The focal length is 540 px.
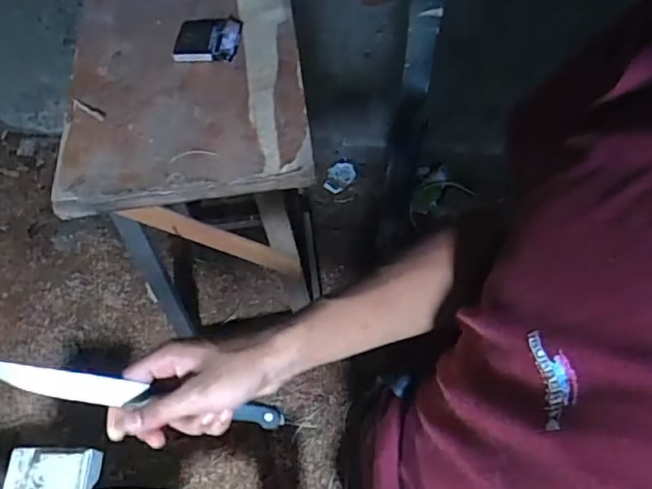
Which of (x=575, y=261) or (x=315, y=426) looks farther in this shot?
(x=315, y=426)

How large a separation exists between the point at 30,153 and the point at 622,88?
2.187 meters

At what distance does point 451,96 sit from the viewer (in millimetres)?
2081

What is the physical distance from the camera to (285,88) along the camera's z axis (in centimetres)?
80.7

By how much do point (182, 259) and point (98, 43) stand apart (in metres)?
0.863

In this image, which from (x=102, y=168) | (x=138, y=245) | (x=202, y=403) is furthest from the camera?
(x=138, y=245)

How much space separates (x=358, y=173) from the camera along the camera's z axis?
6.206ft

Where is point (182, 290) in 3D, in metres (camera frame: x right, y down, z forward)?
(-0.430, 0.138, 1.621)

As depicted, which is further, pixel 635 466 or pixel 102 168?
pixel 102 168

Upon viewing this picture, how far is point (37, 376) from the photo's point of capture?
0.393 meters

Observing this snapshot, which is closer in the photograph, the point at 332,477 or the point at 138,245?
the point at 138,245

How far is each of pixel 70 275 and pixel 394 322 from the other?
152.4 cm

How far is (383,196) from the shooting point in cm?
179.6

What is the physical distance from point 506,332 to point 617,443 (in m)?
0.087

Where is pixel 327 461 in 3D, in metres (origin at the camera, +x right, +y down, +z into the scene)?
(0.003, 0.559, 1.401)

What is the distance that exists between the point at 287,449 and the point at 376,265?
60.6cm

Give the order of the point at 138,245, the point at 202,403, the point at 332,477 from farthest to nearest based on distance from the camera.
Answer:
1. the point at 332,477
2. the point at 138,245
3. the point at 202,403

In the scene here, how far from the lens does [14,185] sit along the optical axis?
197.2 cm

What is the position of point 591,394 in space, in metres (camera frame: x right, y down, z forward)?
(0.111, 0.063, 0.232)

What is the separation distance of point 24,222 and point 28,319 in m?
0.404

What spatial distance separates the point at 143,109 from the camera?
795 mm

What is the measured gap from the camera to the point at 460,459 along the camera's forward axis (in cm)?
33.0

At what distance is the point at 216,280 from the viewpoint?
166.5 cm
